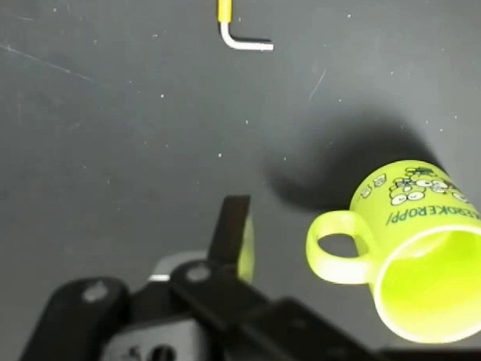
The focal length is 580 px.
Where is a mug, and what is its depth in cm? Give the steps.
Location: (434, 264)
Edge pixels: (356, 192), (470, 334)
Apparent size = √((470 - 356)² + (334 - 192)²) = 182 px
True size ≈ 12.0 cm
Depth = focal length × true size / apparent size = 580 × 12.0 / 182 = 38.2 cm
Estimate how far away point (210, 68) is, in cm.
37.6
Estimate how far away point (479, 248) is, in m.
0.376
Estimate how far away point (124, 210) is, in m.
0.411
